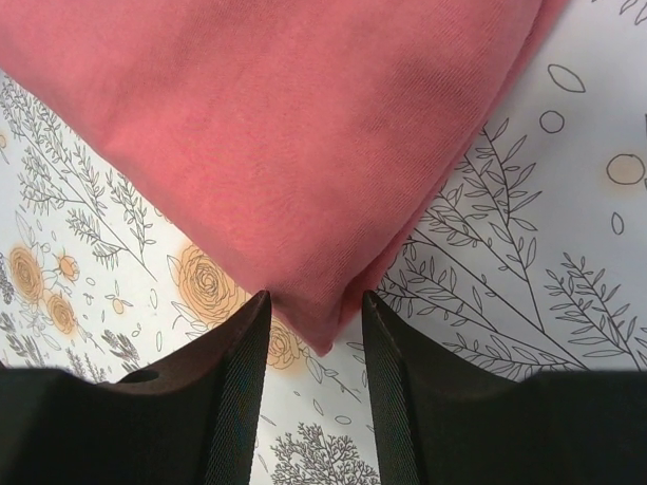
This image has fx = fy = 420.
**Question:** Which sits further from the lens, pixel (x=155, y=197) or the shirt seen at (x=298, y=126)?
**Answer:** pixel (x=155, y=197)

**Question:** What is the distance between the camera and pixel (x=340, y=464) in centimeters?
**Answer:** 17.9

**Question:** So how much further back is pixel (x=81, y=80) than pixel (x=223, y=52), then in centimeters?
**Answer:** 2.3

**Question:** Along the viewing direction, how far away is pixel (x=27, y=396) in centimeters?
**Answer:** 3.2

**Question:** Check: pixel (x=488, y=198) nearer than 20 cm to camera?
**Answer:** Yes

